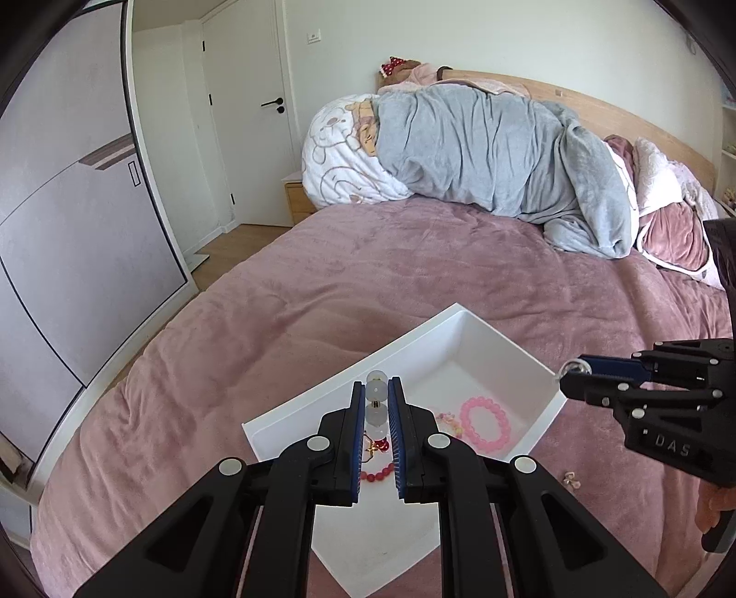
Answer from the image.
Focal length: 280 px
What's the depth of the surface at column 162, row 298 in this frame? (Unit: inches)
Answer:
51.7 inches
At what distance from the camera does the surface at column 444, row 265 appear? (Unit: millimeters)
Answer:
588 millimeters
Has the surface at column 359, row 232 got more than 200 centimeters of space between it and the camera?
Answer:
no
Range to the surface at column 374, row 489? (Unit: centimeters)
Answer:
27.3 centimeters
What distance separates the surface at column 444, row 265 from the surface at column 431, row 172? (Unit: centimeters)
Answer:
34.6 centimeters
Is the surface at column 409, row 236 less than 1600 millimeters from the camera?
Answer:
yes
